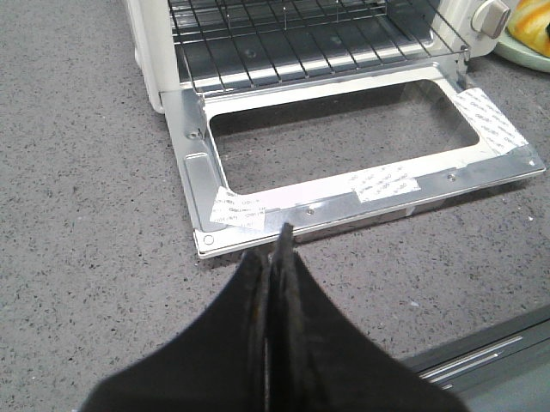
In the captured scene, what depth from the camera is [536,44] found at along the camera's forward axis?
49.4 cm

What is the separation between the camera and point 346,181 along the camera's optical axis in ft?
1.057

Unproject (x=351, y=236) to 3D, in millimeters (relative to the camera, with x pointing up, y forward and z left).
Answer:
(-39, 332, -59)

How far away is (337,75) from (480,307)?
0.753 ft

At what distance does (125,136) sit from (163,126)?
36 mm

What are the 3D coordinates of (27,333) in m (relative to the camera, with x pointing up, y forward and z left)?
(-0.094, 0.273, 0.160)

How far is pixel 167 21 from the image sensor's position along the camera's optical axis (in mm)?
312

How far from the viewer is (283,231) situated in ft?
0.463

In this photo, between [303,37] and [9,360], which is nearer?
[9,360]

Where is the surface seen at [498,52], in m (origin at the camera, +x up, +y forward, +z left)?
(0.154, 0.488, -0.255)

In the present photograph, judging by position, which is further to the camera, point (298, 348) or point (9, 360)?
point (9, 360)

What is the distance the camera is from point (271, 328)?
0.343 ft

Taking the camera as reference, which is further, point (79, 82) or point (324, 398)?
point (79, 82)

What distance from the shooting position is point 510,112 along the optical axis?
0.437 metres

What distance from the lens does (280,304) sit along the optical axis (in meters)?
0.100

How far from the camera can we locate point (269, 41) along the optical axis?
0.422m

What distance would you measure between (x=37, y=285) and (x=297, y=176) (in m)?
0.213

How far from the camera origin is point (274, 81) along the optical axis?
0.380 meters

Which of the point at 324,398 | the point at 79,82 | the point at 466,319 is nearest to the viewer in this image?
the point at 324,398

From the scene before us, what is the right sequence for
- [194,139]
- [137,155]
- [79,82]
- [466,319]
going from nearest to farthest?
[466,319] → [194,139] → [137,155] → [79,82]

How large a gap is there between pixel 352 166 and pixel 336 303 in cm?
13.1

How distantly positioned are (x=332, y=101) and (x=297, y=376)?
15.20 inches

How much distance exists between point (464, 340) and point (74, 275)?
27.3 centimetres
